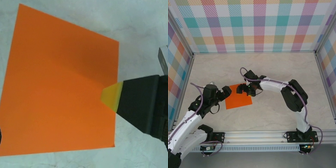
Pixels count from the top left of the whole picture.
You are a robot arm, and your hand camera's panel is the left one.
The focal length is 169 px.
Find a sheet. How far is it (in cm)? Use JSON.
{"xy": [57, 86], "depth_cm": 24.8}
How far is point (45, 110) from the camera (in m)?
0.233
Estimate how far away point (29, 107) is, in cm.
22.1
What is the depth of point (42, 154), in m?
0.222
